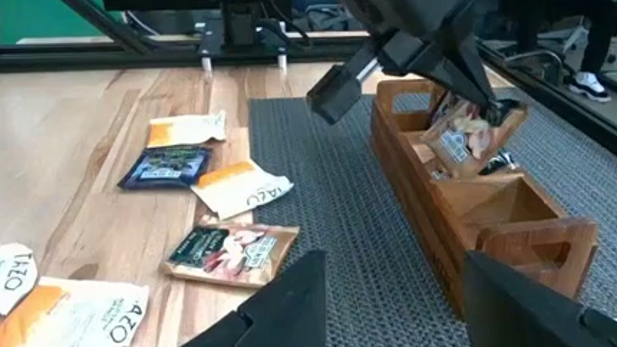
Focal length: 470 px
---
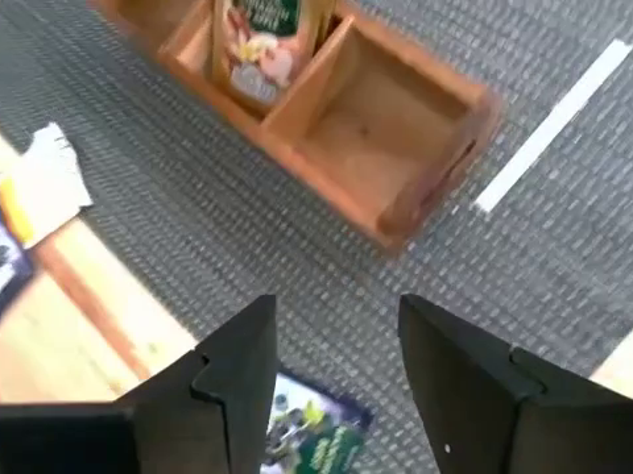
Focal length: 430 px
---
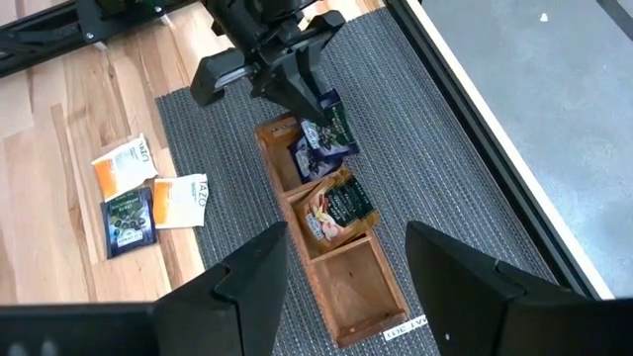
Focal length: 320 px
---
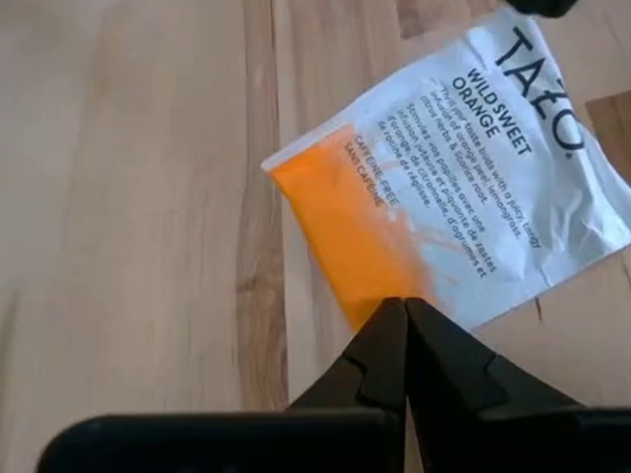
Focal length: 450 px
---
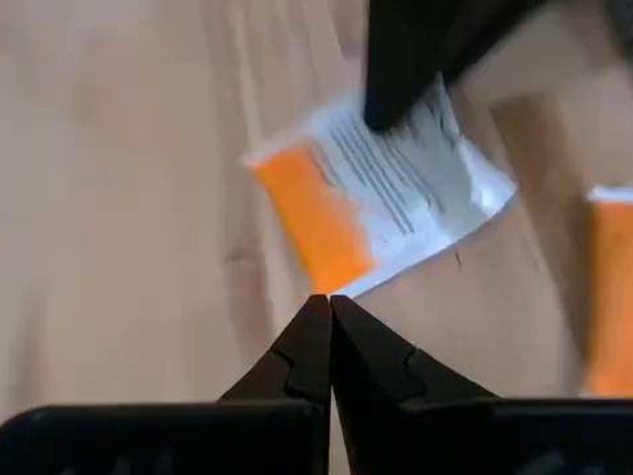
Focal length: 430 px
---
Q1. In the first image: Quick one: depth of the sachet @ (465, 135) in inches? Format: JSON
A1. {"answer_in": 13.1}

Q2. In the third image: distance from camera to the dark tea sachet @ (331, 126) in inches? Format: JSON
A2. {"answer_in": 13.3}

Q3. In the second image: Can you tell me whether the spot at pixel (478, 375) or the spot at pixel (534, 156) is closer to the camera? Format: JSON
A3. {"answer": "spot at pixel (478, 375)"}

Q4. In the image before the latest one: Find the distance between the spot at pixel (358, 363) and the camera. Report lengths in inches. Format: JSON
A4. {"answer_in": 2.8}

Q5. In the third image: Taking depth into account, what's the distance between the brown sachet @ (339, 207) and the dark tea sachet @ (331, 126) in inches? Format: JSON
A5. {"answer_in": 3.4}

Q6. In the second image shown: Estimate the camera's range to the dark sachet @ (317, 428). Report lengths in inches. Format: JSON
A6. {"answer_in": 9.0}

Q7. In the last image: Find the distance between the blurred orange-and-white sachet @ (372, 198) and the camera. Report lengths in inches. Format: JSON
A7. {"answer_in": 5.7}

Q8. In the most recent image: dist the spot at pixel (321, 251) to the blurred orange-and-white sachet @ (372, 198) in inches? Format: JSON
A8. {"answer_in": 1.0}

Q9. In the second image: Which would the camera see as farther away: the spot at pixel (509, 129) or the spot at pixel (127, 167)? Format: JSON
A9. {"answer": "spot at pixel (127, 167)"}

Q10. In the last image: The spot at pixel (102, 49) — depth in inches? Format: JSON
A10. {"answer_in": 8.2}

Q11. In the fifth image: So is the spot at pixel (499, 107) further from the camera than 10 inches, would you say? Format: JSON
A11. {"answer": false}

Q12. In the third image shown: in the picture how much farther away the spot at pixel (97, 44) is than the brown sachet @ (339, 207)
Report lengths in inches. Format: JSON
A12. {"answer_in": 5.7}

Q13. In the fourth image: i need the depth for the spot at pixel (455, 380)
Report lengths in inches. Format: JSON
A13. {"answer_in": 2.5}

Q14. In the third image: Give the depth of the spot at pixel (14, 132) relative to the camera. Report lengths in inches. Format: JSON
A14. {"answer_in": 17.9}

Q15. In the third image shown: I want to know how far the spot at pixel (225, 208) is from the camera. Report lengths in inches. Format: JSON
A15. {"answer_in": 15.7}

